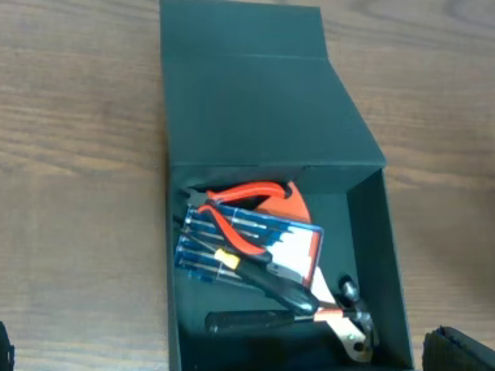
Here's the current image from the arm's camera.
To get my fingers lined up with the screwdriver at (284, 289), which way and how far do I move sideways?
2.1 inches right
how far the red-handled pliers at (203, 199) from gripper fingers
12.0 inches
